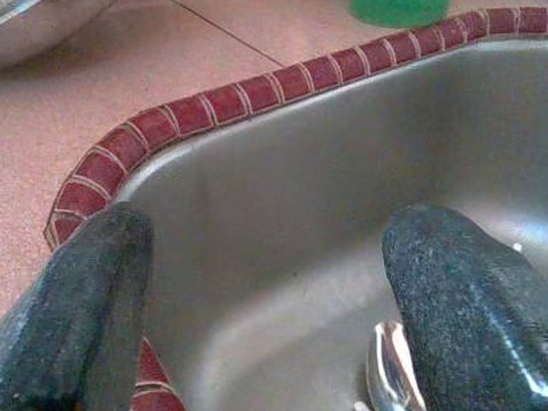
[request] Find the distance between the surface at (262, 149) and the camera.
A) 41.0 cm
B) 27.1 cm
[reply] B) 27.1 cm
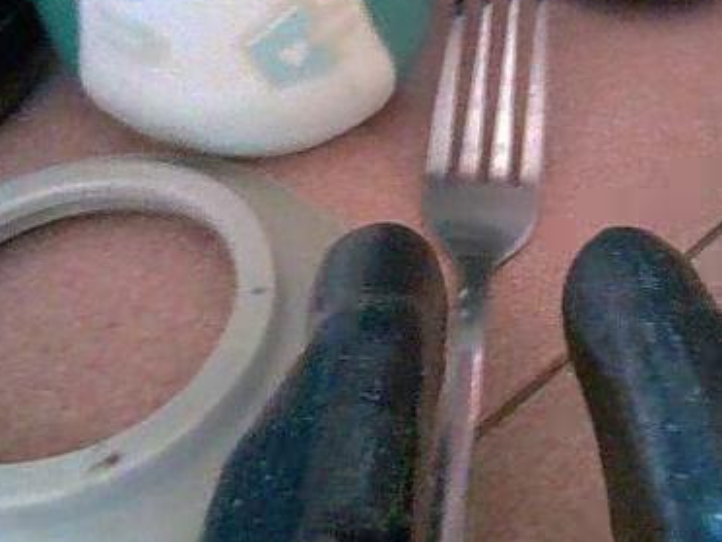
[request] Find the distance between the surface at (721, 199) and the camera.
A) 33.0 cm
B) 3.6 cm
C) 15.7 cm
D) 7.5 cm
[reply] C) 15.7 cm
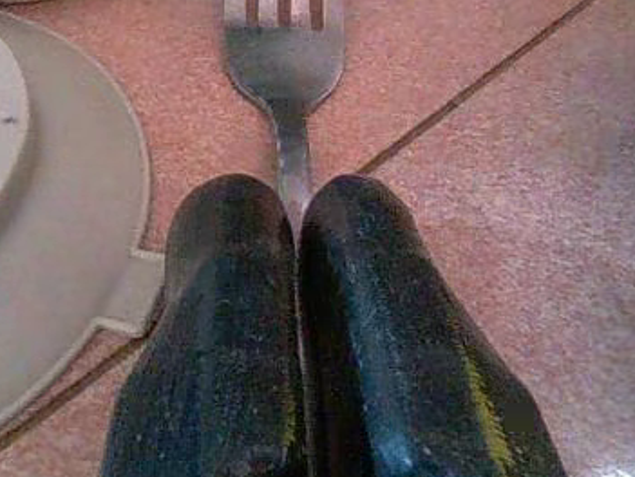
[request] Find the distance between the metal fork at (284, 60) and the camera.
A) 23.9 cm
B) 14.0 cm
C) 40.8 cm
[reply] B) 14.0 cm
